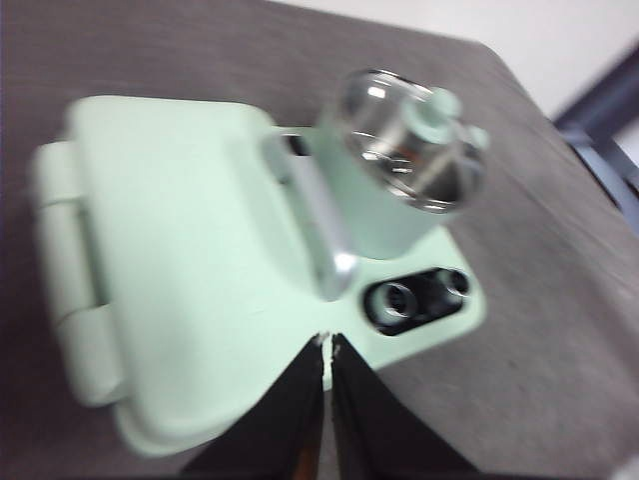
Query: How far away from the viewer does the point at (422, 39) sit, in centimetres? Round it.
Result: 90 cm
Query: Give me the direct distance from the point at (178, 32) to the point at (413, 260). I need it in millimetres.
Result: 404 mm
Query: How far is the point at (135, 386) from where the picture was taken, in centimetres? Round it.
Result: 25 cm
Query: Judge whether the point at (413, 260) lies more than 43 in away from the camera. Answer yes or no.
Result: no
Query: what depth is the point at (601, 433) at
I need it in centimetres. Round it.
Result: 52 cm
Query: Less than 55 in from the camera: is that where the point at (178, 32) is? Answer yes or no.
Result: yes
